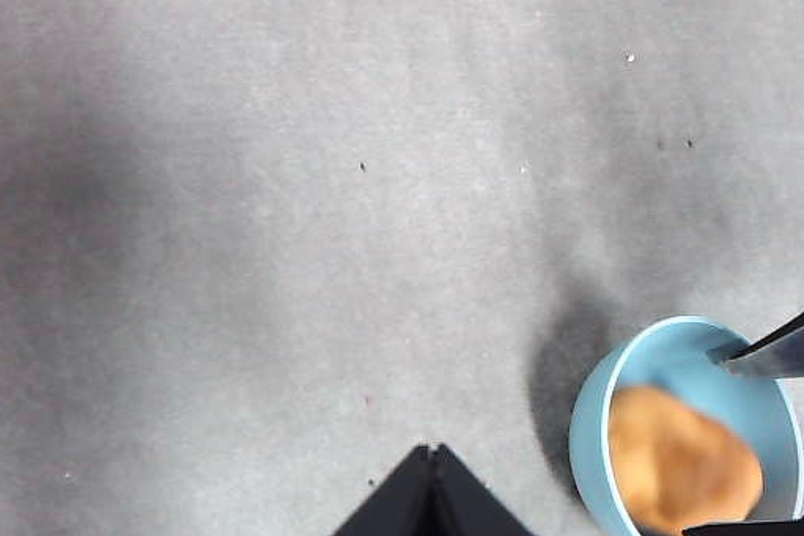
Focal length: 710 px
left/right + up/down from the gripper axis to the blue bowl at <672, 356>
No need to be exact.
Right 5 inches, down 3 inches.

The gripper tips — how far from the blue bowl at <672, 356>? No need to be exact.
10 inches.

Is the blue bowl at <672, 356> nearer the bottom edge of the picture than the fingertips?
No.

